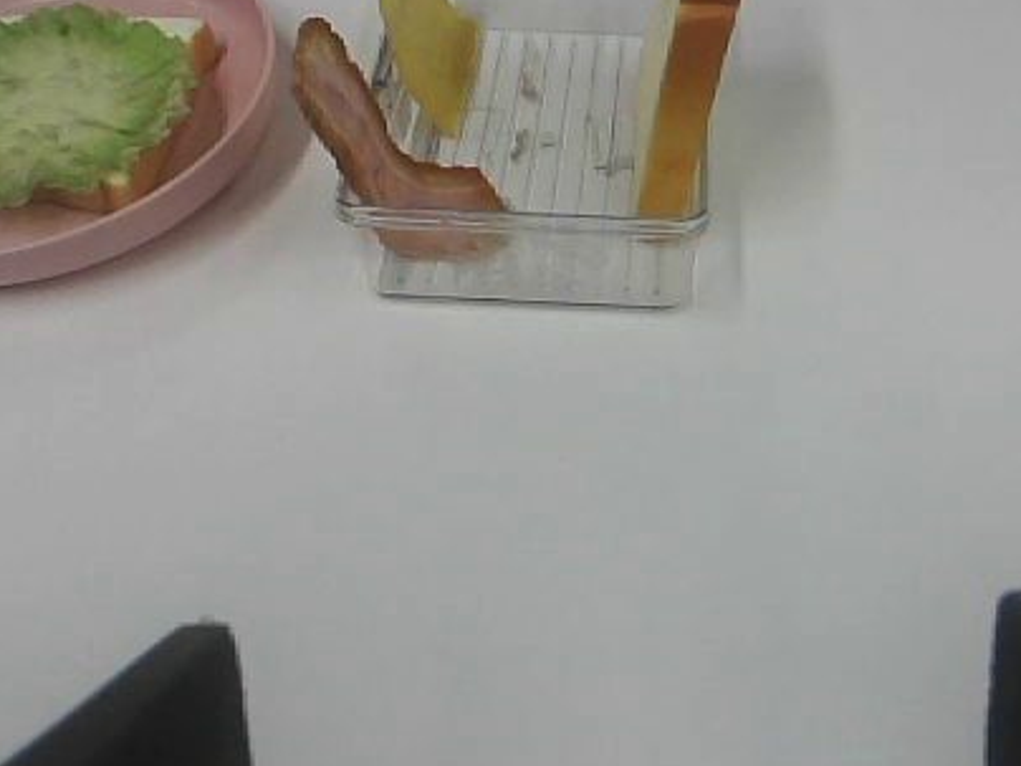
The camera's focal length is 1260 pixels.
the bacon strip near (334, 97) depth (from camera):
438 millimetres
